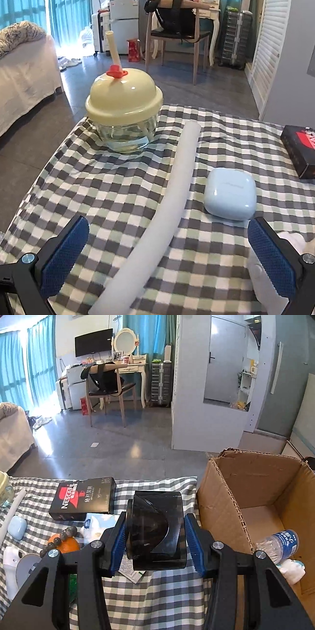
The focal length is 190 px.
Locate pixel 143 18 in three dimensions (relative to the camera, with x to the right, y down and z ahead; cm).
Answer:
(-19.7, -167.6, 188.2)

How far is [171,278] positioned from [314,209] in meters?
0.167

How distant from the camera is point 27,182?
84.4 centimetres

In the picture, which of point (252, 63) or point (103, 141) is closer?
point (103, 141)

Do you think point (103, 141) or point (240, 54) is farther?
point (240, 54)

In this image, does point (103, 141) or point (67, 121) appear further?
point (67, 121)

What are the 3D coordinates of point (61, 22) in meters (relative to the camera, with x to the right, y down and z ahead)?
(-1.773, -2.432, 2.520)

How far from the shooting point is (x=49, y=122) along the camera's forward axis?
1227mm

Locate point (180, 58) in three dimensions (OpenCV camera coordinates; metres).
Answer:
(0.277, -1.229, 2.158)

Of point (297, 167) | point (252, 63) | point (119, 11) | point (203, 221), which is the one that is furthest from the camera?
point (119, 11)

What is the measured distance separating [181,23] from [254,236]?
5.108ft

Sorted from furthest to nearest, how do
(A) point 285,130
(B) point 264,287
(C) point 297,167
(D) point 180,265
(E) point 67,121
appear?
(E) point 67,121 → (A) point 285,130 → (C) point 297,167 → (D) point 180,265 → (B) point 264,287

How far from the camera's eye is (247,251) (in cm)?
13.3

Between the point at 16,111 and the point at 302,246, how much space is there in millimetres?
1546

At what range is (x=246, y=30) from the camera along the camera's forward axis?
64.05 inches

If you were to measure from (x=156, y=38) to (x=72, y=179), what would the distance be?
5.228ft

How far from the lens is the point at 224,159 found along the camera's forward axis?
0.205m

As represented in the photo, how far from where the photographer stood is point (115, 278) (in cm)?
11.3

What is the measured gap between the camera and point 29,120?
1.273 metres

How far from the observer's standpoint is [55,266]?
6.5 cm

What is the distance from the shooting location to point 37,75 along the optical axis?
1182 millimetres

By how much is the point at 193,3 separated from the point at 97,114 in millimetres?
1450
